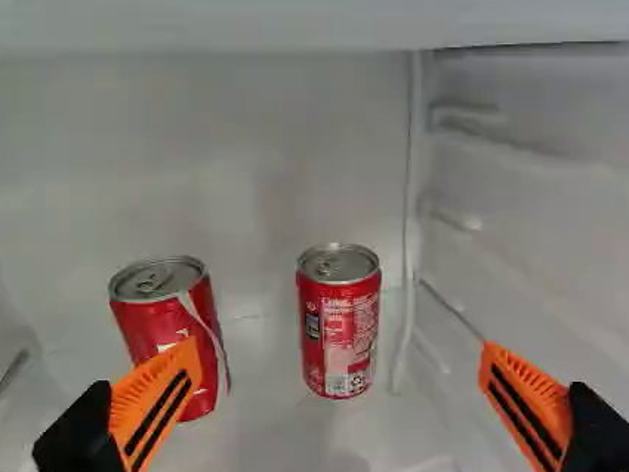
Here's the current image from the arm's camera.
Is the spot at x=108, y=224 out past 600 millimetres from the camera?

No.

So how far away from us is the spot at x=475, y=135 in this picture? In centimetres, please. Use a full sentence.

Along the camera's viewing axis, the spot at x=475, y=135 is 28.3 centimetres out.

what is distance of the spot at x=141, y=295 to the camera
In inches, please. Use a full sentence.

The spot at x=141, y=295 sits 8.2 inches from the camera.

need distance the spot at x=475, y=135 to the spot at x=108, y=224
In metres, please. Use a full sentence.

Taking depth into account, the spot at x=475, y=135 and the spot at x=108, y=224 are 0.314 metres apart.

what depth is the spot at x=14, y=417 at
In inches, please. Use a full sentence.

In camera coordinates, the spot at x=14, y=417 has a depth of 11.1 inches.

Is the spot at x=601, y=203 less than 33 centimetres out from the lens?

Yes.

